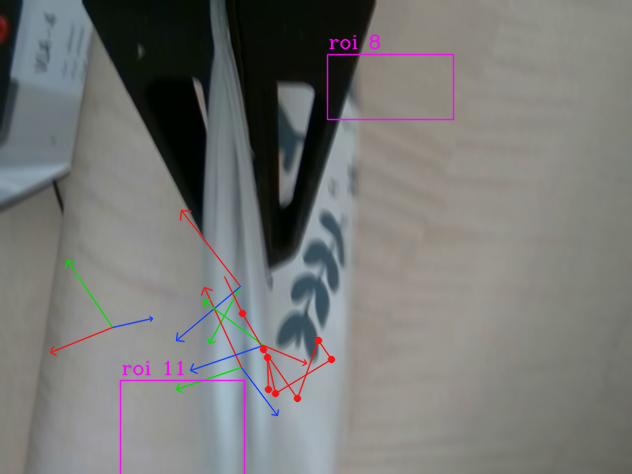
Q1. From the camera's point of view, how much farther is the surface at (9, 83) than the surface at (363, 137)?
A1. 43.6 cm more distance.

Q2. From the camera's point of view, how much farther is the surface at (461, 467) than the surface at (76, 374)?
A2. That's about 8.4 cm.

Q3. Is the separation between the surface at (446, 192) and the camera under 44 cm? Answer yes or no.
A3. Yes

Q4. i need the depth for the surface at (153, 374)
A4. Looks like 21.4 cm.

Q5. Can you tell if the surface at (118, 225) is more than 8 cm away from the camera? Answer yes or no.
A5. Yes

